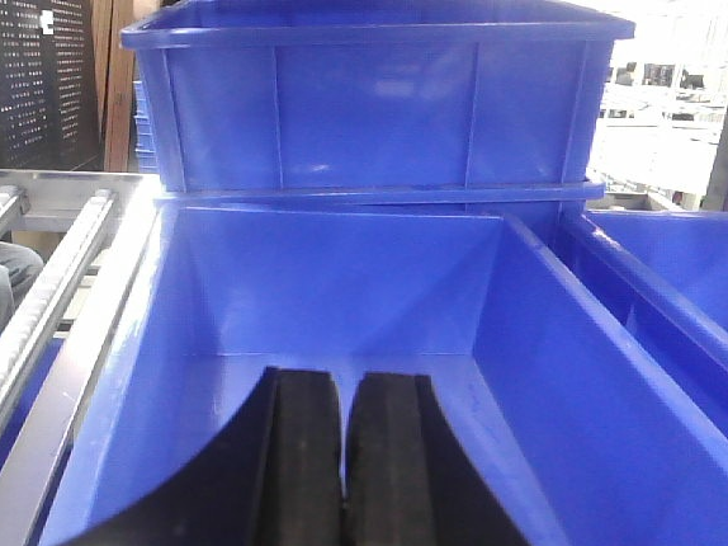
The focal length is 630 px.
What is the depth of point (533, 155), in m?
0.627
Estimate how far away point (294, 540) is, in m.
0.075
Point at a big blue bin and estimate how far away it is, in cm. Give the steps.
Position in the image: (298, 94)
Edge pixels: (147, 95), (600, 95)
Size in pixels = 600 - 147 = 453 px
Physical size ≈ 42.3 cm
Depth = focal length * physical size / size in pixels = 630 * 42.3 / 453 = 58.8 cm
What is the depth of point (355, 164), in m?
0.620
